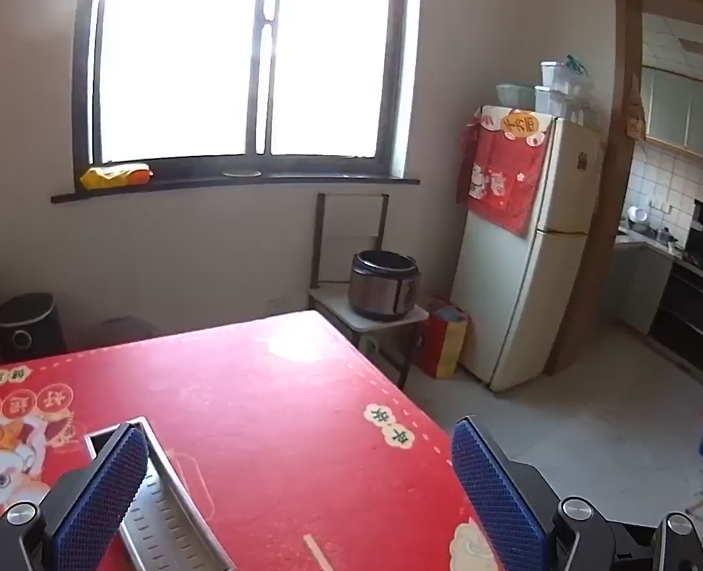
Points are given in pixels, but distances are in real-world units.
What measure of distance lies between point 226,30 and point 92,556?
169.6 cm

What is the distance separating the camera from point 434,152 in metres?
1.934

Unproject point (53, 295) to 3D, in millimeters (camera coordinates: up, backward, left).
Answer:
(-15, -1189, 1059)

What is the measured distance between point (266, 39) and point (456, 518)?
166.2 cm

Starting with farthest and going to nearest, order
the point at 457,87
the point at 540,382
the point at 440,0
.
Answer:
the point at 540,382 → the point at 457,87 → the point at 440,0

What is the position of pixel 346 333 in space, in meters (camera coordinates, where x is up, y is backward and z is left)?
(-0.201, -1.704, 0.020)

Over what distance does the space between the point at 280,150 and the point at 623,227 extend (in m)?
2.958

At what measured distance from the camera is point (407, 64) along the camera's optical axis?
173.5 cm

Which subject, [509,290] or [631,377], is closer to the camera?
[509,290]

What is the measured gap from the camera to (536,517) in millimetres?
75

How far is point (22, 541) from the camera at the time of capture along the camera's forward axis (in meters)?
0.049

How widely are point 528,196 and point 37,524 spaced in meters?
1.866

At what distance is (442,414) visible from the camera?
5.894 ft

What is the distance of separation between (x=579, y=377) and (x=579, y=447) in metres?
0.675

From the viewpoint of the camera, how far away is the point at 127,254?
131.3cm

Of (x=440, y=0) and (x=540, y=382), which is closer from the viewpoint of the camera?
(x=440, y=0)

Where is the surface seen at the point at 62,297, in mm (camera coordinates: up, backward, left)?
(-24, -1212, 1030)

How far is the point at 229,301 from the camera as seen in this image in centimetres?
162.9

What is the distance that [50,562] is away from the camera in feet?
0.169

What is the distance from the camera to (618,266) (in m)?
2.819

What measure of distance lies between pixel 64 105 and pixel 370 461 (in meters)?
1.365

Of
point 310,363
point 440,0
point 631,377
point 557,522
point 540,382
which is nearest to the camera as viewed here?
point 557,522

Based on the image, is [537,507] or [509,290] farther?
[509,290]
